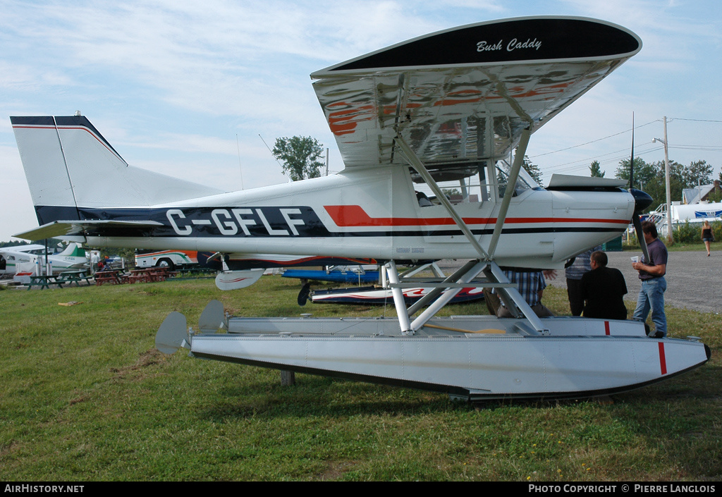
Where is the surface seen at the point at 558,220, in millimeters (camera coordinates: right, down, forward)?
(2348, -335, 5512)

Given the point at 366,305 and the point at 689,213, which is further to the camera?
the point at 689,213

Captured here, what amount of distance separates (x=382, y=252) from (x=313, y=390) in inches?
70.1

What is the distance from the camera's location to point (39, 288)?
2277cm

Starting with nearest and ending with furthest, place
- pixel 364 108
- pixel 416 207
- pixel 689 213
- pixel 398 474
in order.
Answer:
pixel 398 474
pixel 364 108
pixel 416 207
pixel 689 213

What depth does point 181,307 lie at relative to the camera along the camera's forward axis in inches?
491

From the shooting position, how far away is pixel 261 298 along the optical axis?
46.3 ft

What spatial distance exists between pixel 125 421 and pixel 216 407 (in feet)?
2.72

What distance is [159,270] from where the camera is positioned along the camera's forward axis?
88.2ft

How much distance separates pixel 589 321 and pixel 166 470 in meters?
4.96

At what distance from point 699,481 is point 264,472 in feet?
9.43

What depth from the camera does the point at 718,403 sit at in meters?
4.27

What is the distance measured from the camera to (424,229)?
5570 millimetres

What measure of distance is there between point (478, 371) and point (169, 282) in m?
21.1

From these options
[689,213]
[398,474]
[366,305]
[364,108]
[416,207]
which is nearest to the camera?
[398,474]

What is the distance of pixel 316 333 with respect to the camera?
6.02 meters

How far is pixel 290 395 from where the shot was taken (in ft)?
16.3

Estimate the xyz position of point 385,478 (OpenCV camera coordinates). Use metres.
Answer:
(0.17, 1.56, 3.16)

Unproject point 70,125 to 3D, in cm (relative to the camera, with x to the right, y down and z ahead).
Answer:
(-383, -162, 613)

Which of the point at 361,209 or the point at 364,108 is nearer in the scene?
the point at 364,108

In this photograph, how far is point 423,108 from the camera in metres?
4.35

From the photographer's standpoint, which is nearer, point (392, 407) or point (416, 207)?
point (392, 407)

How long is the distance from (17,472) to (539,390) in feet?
14.5
